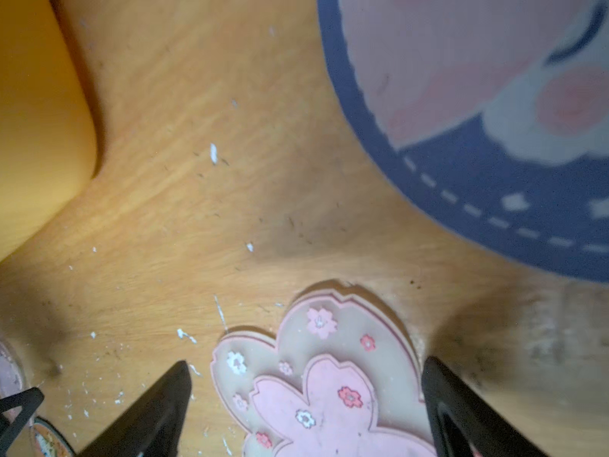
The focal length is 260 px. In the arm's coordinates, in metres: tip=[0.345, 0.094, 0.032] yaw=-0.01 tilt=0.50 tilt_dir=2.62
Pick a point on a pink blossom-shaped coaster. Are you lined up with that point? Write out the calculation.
Pink blossom-shaped coaster: at (325, 399)
Where the gripper would land: (322, 335)
Error right in the picture ~ 0.002 m
Error up in the picture ~ -0.034 m
Picture right, in the arm's axes = (cos(yaw), sin(yaw)) = (cos(-0.01), sin(-0.01)) = (1.000, -0.010)
Picture up, in the arm's axes = (-sin(yaw), cos(yaw)) = (0.010, 1.000)
Move = error right * picture right + error up * picture up = 0.002 * (1.000, -0.010) + (-0.034) * (0.010, 1.000) = (0.002, -0.034) m
Target = tip + move = (0.345, 0.094) + (0.002, -0.034) = (0.347, 0.060) m
Distance to move = sqrt(0.002**2 + (-0.034)**2) = 0.034 m
Lined up (within 0.02 m)? 0.034 >= 0.02, so no
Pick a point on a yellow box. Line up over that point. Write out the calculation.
Yellow box: at (1, 119)
Where the gripper would land: (322, 335)
Error right in the picture ~ -0.142 m
Error up in the picture ~ 0.089 m
Picture right, in the arm's axes = (cos(yaw), sin(yaw)) = (cos(-0.01), sin(-0.01)) = (1.000, -0.010)
Picture up, in the arm's axes = (-sin(yaw), cos(yaw)) = (0.010, 1.000)
Move = error right * picture right + error up * picture up = -0.142 * (1.000, -0.010) + 0.089 * (0.010, 1.000) = (-0.141, 0.090) m
Target = tip + move = (0.345, 0.094) + (-0.141, 0.090) = (0.204, 0.184) m
Distance to move = sqrt((-0.141)**2 + 0.090**2) = 0.167 m
Lined up to begin with (within 0.02 m)? 0.167 >= 0.02, so no
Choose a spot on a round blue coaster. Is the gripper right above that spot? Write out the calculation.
Round blue coaster: at (524, 189)
Where the gripper would land: (322, 335)
Error right in the picture ~ 0.061 m
Error up in the picture ~ 0.065 m
Picture right, in the arm's axes = (cos(yaw), sin(yaw)) = (cos(-0.01), sin(-0.01)) = (1.000, -0.010)
Picture up, in the arm's axes = (-sin(yaw), cos(yaw)) = (0.010, 1.000)
Move = error right * picture right + error up * picture up = 0.061 * (1.000, -0.010) + 0.065 * (0.010, 1.000) = (0.062, 0.064) m
Target = tip + move = (0.345, 0.094) + (0.062, 0.064) = (0.407, 0.158) m
Distance to move = sqrt(0.062**2 + 0.064**2) = 0.089 m
Lined up (within 0.02 m)? 0.089 >= 0.02, so no
